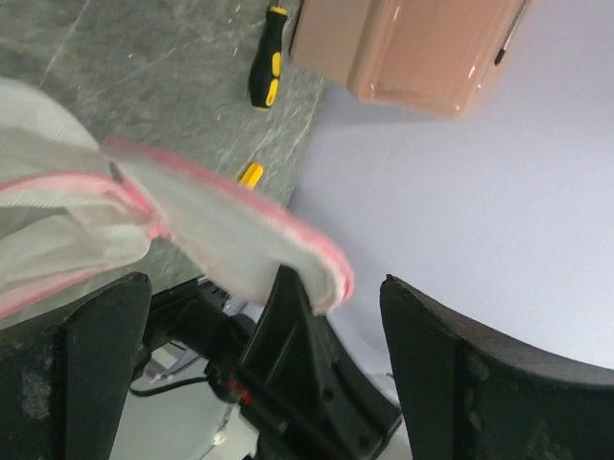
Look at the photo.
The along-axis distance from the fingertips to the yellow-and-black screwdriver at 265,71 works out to 0.324 m.
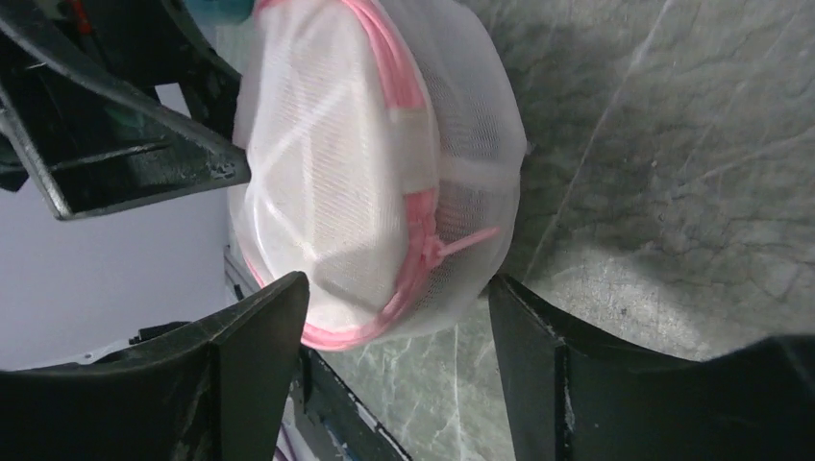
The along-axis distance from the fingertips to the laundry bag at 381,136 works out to 0.019 m.
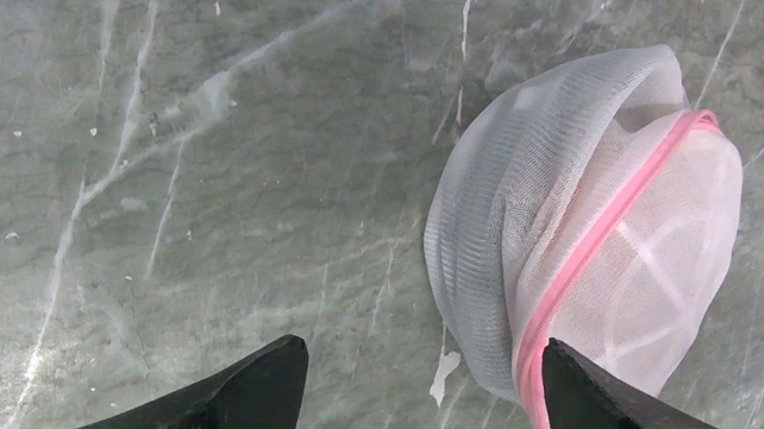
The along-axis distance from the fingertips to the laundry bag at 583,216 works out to 0.050 m.
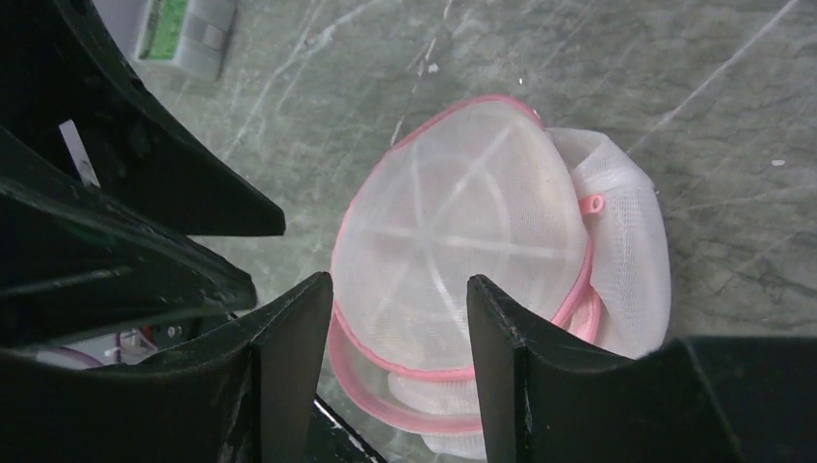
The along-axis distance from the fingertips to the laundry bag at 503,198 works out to 0.057 m.
